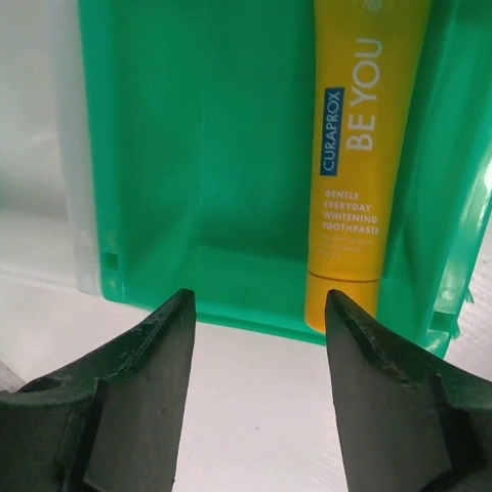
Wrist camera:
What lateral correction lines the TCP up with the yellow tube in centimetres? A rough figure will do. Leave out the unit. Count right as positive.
4
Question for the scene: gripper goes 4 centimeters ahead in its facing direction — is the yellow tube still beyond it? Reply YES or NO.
YES
